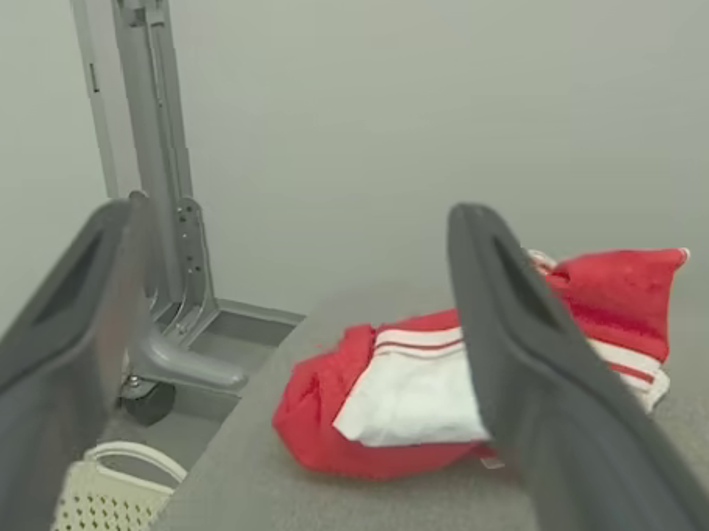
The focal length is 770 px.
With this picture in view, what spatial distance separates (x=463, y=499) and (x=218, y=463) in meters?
0.133

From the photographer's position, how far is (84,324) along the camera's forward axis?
3.32 inches

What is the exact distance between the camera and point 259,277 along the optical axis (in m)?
0.975

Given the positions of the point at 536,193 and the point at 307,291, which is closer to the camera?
the point at 536,193

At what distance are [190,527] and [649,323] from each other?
0.803 feet

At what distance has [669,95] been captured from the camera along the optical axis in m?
0.725

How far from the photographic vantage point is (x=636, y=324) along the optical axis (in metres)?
0.368

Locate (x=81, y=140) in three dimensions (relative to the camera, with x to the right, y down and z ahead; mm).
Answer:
(-278, -126, 745)

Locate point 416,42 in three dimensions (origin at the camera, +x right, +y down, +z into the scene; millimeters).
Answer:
(63, -226, 764)

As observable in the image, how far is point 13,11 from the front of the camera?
623mm

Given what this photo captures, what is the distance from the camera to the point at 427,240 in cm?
87.3

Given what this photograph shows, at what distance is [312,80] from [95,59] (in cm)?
23.2

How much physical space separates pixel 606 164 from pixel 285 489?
0.511m

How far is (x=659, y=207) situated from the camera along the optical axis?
0.782m

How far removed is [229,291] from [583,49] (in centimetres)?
52.6

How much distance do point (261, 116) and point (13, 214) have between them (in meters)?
0.310

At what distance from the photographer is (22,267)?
67.9 cm

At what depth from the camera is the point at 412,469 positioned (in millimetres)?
396

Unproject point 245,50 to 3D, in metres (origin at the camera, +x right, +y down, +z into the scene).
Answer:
(-0.120, -0.239, 0.821)
